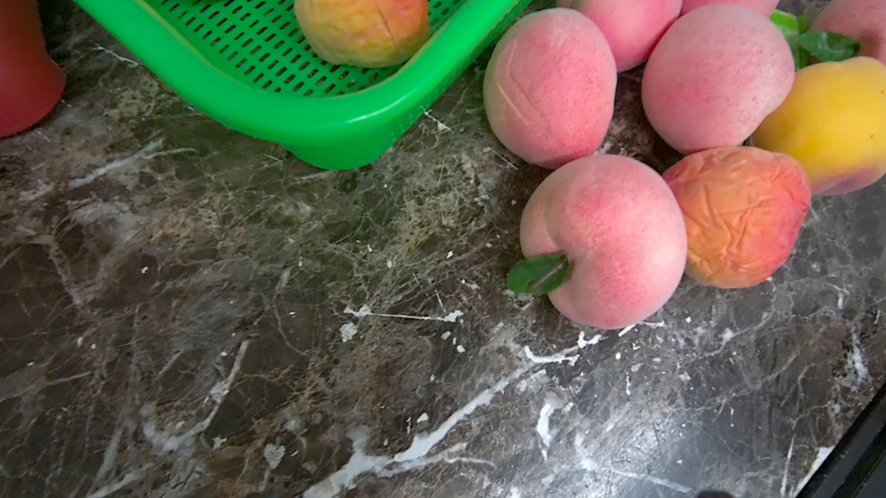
### Hey, how would you shift the glossy green perforated basket near 225,49 so it ends up where the pink fuzzy peach near 548,83 is? Use the camera's left/right, up/down and forward/back. A rough figure will do.
right 184 mm, down 33 mm, back 36 mm

### Given a maximum jaw aperture of 30 mm, is the pink fuzzy peach near 548,83 narrow enough to be grasped between the jaws? Yes or no?
no

